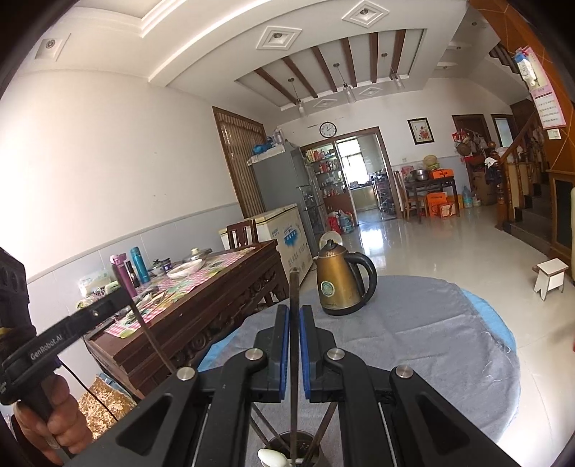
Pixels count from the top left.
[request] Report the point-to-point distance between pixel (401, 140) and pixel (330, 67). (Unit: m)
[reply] 2.29 m
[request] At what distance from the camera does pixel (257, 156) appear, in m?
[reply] Pixel (257, 156) sits about 3.10 m away.
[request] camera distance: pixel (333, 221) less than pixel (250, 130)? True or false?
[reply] False.
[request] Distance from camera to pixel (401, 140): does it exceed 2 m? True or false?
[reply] True.
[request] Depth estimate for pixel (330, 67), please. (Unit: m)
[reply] Approximately 2.43 m.
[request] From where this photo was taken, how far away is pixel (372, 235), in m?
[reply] I'd say 3.66 m.
